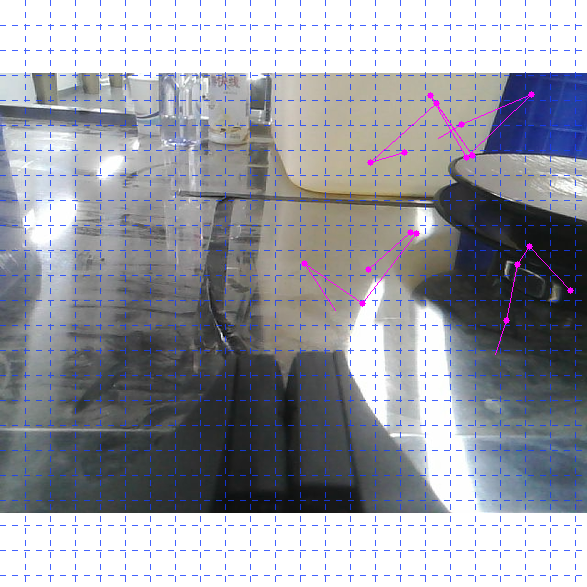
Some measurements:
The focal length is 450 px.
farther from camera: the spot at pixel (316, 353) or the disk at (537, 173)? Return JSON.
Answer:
{"result": "disk at (537, 173)"}
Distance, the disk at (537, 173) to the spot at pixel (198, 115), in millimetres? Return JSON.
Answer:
{"result_mm": 465}
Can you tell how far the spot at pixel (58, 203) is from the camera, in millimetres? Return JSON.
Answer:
{"result_mm": 429}
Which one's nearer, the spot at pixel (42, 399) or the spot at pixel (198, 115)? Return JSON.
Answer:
{"result": "spot at pixel (42, 399)"}
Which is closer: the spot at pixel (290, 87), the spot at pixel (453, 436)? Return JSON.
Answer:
{"result": "spot at pixel (453, 436)"}
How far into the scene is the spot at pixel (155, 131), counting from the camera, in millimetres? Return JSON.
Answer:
{"result_mm": 712}
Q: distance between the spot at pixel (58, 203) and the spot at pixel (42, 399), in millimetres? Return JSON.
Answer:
{"result_mm": 273}
